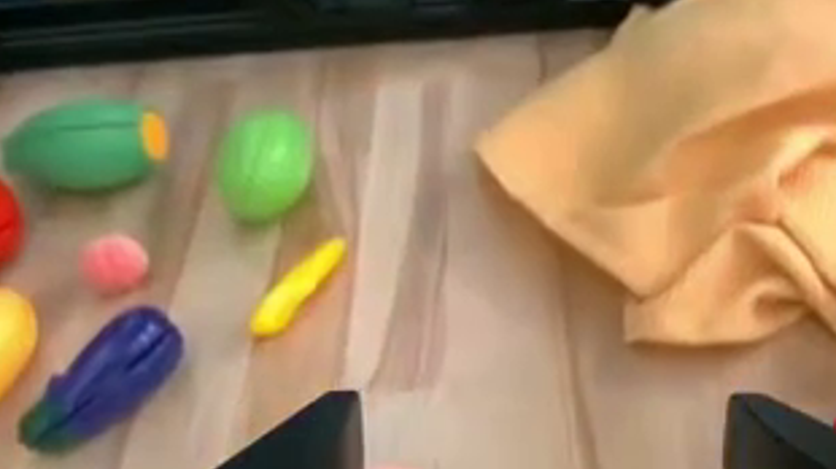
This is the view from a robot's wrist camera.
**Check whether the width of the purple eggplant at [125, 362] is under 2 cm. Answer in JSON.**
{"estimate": false}

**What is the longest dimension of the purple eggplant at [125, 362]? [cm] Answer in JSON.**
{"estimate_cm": 7.0}

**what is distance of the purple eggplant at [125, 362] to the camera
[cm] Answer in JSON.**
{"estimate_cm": 35.4}

